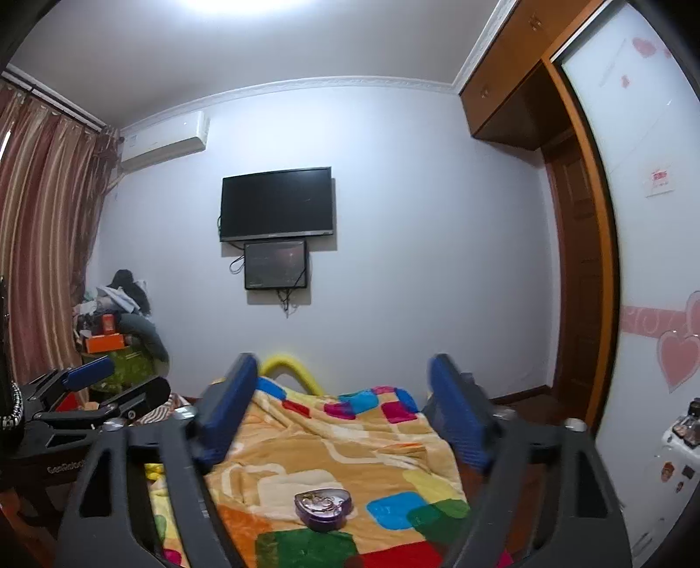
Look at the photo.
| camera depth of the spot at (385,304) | 165 centimeters |
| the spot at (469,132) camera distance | 164 centimeters |
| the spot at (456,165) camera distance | 164 centimeters |
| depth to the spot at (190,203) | 164 centimeters |
